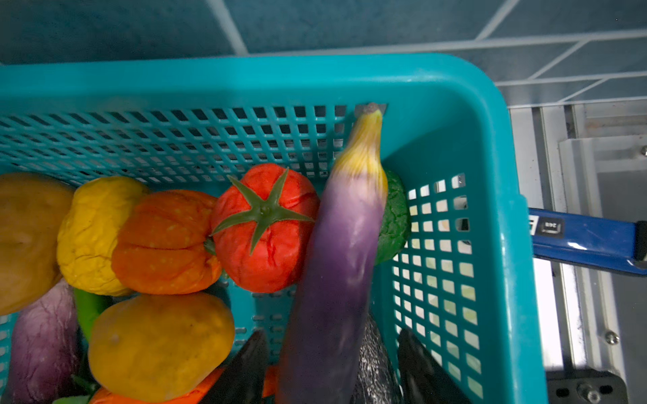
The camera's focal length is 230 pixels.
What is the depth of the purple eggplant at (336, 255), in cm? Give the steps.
Physical size ≈ 3.4 cm
Edges: (307, 250), (373, 262)
Apparent size = sqrt((373 - 307)^2 + (262 - 250)^2) = 67 px
Depth = focal length * physical size / apparent size = 230 * 3.4 / 67 = 11.7 cm
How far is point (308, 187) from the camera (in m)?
0.15
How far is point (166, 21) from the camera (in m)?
0.10
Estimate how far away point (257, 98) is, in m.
0.11
